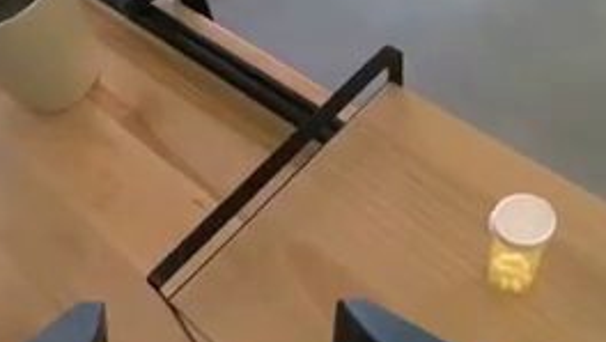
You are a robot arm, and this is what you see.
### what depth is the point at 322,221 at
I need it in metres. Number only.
0.449

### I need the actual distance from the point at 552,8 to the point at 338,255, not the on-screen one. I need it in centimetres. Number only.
153.0

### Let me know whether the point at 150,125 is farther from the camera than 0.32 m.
Yes.

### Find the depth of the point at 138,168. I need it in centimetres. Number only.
67.2

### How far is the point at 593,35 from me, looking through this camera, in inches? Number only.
69.1

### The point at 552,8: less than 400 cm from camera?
Yes.

